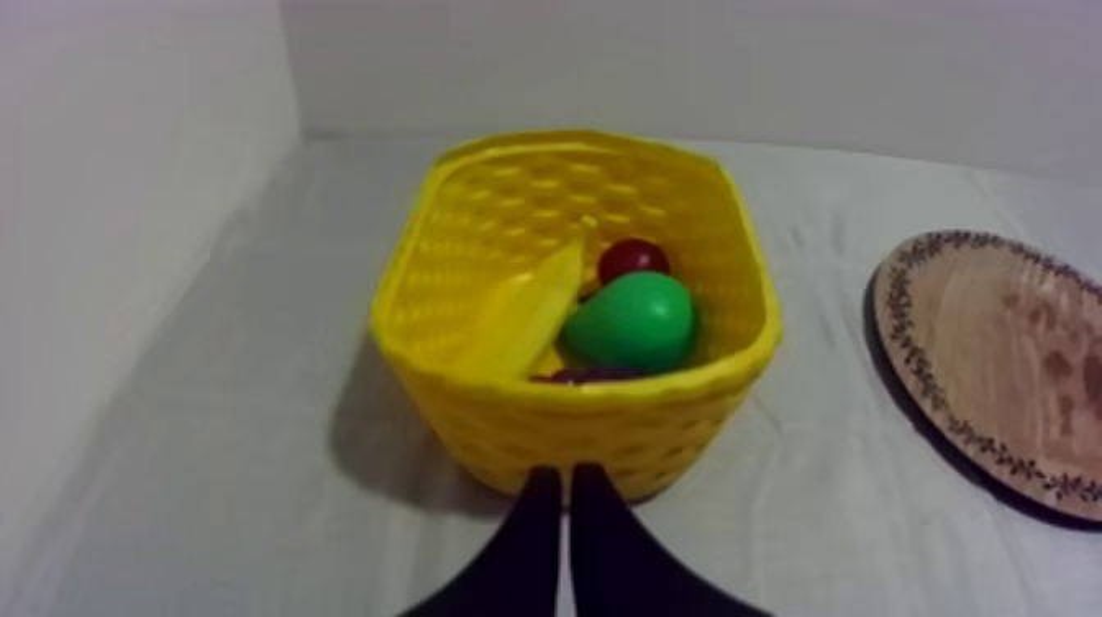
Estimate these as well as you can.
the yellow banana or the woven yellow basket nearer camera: the woven yellow basket
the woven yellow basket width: 7 inches
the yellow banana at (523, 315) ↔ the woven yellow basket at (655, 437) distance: 5 inches
